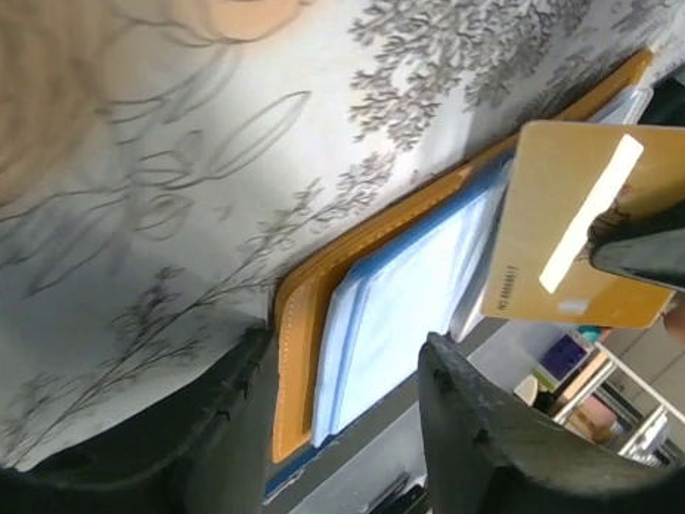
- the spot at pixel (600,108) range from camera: 7.5 inches
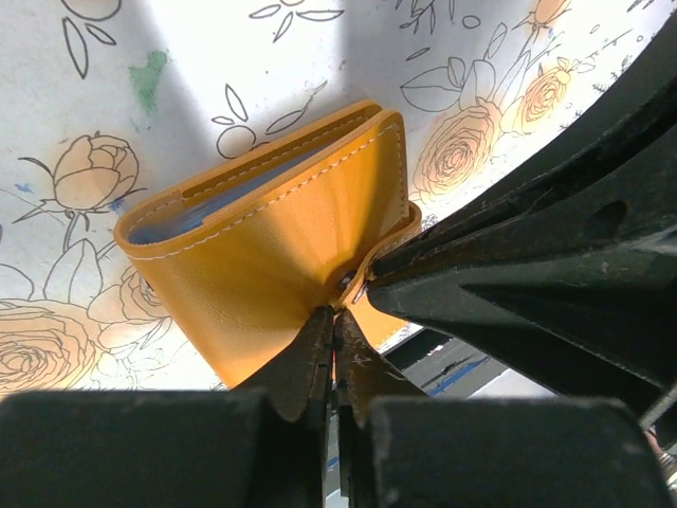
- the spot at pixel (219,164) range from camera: 4.4 inches
